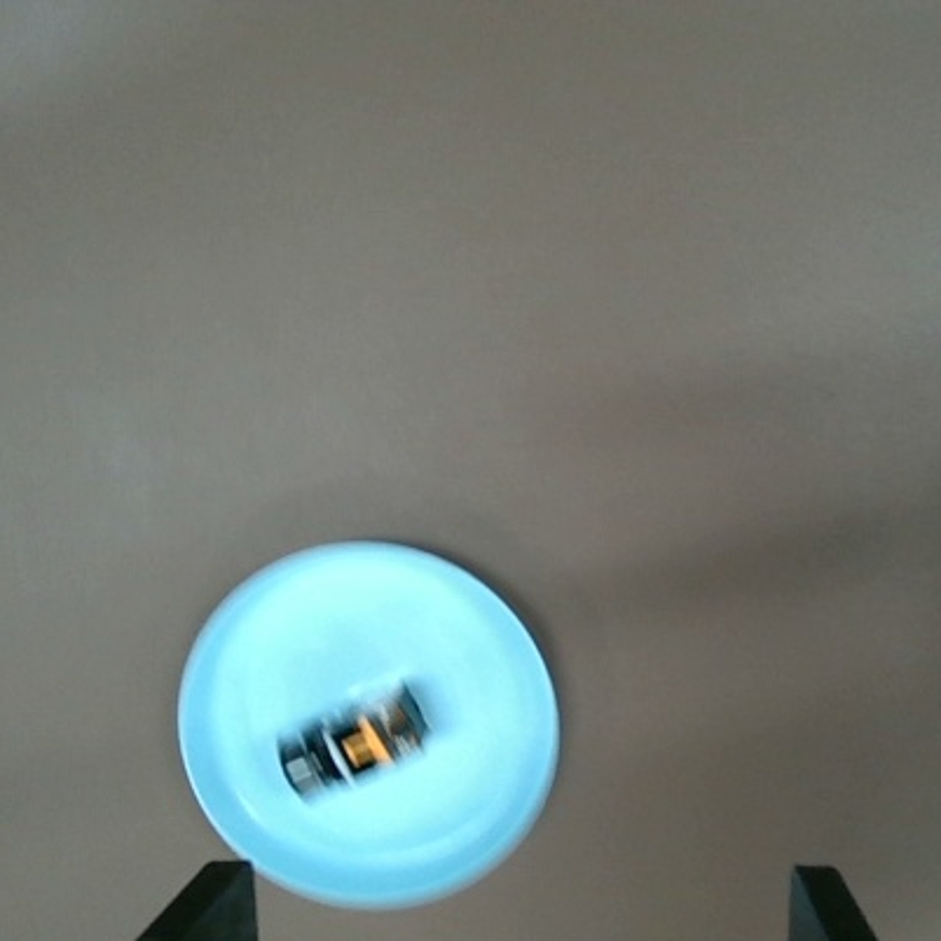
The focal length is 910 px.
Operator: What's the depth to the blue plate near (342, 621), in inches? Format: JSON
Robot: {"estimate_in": 17.8}
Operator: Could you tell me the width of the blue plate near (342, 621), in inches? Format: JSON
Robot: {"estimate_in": 7.4}
